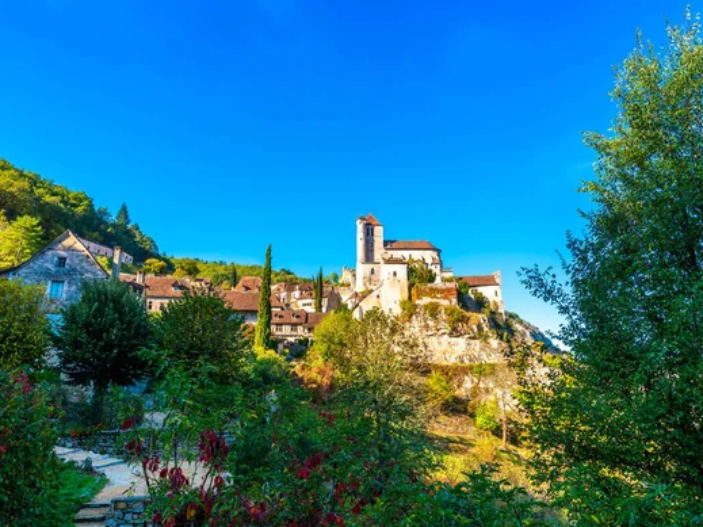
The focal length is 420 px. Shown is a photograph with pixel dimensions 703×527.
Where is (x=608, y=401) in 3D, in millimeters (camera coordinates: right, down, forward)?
(4321, 2321, 6816)

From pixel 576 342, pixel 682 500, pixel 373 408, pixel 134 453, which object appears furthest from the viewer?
pixel 373 408

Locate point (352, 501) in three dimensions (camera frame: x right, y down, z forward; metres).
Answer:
(0.02, 2.99, 5.21)

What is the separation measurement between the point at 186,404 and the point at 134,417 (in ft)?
2.67

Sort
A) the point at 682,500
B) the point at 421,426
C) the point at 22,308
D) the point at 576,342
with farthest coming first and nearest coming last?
the point at 421,426
the point at 22,308
the point at 576,342
the point at 682,500

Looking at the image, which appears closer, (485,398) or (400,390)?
(400,390)

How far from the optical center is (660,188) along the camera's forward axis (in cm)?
789

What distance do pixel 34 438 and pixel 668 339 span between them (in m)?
9.12

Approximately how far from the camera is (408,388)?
29387 millimetres

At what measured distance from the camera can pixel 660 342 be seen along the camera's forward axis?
20.1 feet

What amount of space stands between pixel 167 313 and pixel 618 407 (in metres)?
21.3

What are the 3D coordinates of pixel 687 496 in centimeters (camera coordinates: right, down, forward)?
(396, 275, 475)

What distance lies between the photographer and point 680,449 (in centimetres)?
630

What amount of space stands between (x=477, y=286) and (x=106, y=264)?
198 feet

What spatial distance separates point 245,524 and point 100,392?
1845 centimetres

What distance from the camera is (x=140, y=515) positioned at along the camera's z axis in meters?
9.49

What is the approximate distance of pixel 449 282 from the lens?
66547 mm

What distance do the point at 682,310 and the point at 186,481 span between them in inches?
290

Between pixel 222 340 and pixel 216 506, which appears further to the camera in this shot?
pixel 222 340

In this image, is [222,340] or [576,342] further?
[222,340]

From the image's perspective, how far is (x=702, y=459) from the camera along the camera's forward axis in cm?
610

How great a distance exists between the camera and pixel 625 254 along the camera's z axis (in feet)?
26.6

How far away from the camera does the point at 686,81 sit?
871 cm
